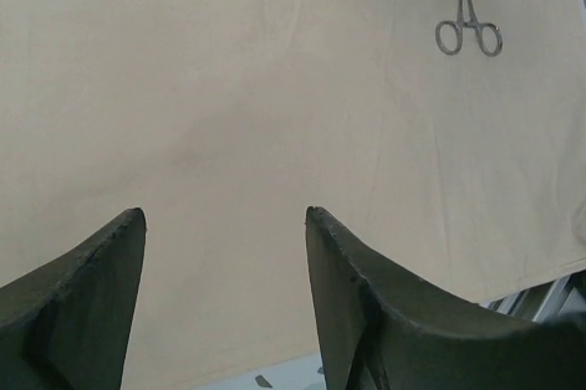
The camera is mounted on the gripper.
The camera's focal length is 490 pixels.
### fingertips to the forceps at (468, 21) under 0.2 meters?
No.

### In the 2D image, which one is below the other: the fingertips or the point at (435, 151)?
The fingertips.

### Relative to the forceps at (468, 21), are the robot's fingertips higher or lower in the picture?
Lower.

